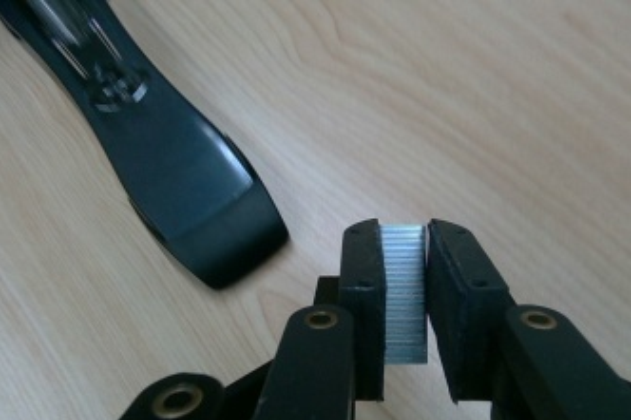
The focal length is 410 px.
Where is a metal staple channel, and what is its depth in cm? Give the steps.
Position in the image: (400, 236)
Edges: (402, 224), (405, 363)
Size in the image = √((405 − 402)² + (363 − 224)²) = 139 px
Physical size ≈ 3.4 cm
Depth = focal length × physical size / size in the image = 410 × 3.4 / 139 = 10.0 cm
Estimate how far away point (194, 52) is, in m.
0.222
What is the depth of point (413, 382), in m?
0.159
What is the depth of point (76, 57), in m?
0.170
